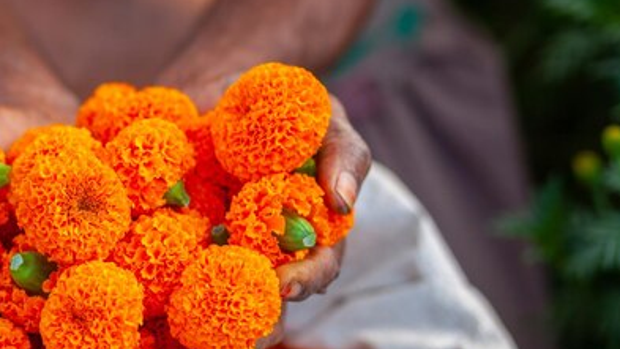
**Question:** What's the orange marigold flower at (273, 210)'s width? Report lengths in mm.
**Answer:** It measures about 61 millimetres.

**Question:** Give the 3D distance separating the orange marigold flower at (273, 210) and the pile of marigold flower at (117, 272). Report lengths in mm.
**Answer:** That's roughly 84 millimetres.

